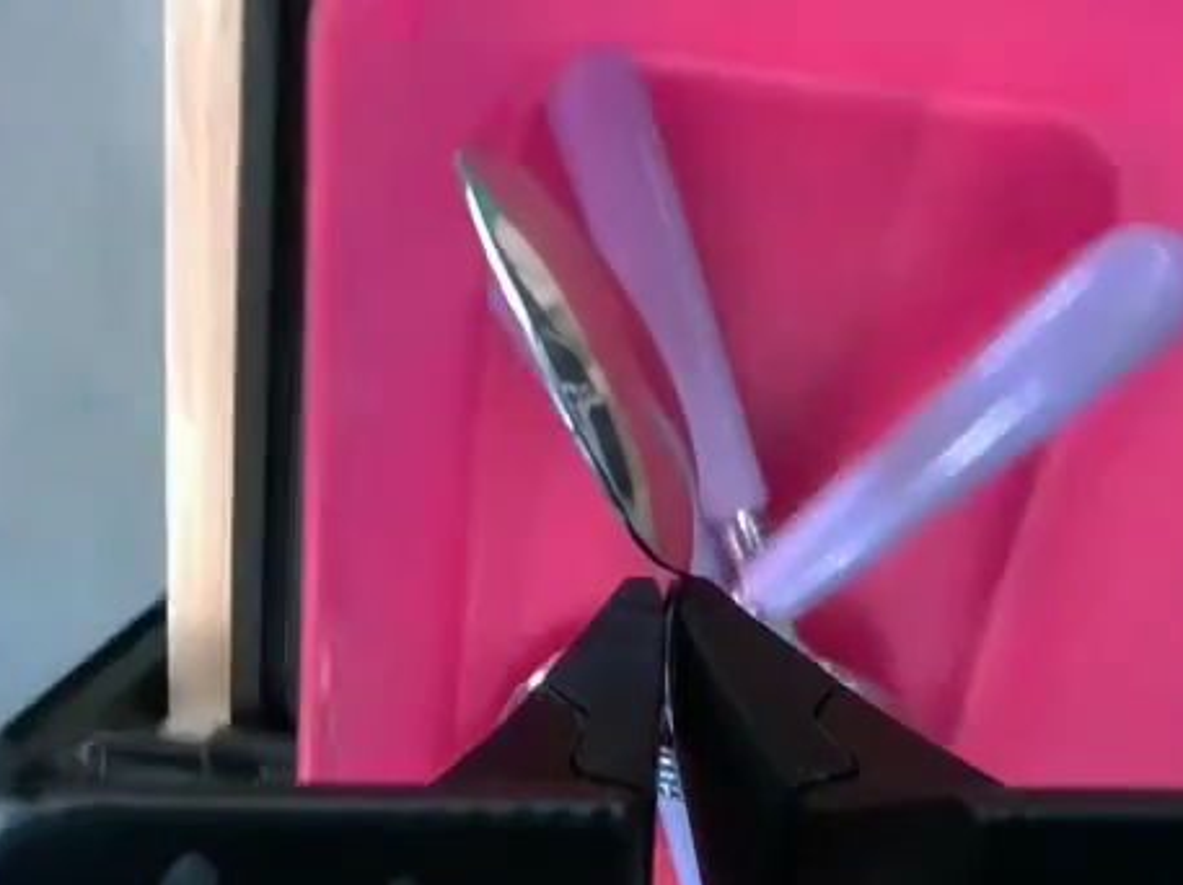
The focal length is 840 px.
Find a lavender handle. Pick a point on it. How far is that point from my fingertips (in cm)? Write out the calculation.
Where the fingertips would meet: at (673, 620), depth ≈ 11.0 cm
Lavender handle: at (604, 128), depth ≈ 14.0 cm
Ahead = object depth - fingertip depth = 14.0 - 11.0 = 3.0 cm
Right of the fingertips ≈ -0.9 cm
Down from the fingertips ≈ -7.7 cm
Distance = √(ahead² + right² + down²) = √(3.0² + (-0.9)² + (-7.7)²) = 8.3 cm
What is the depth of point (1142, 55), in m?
0.132
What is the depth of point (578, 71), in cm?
14.0
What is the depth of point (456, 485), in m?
0.164
